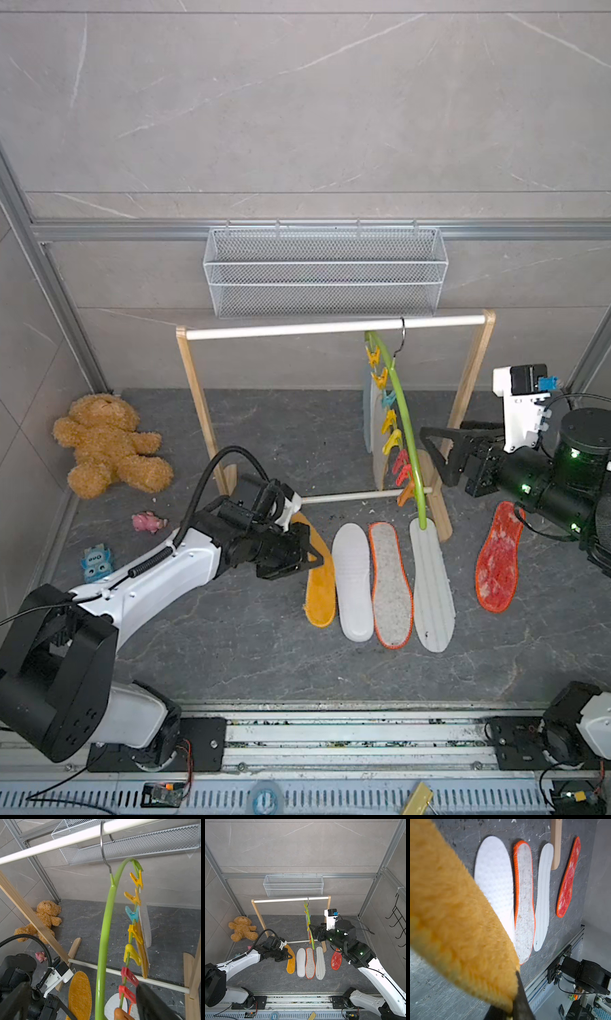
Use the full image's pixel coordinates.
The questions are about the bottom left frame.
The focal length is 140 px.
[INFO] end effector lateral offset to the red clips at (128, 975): 2.9 inches to the right.
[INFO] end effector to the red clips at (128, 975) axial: 4.1 inches.
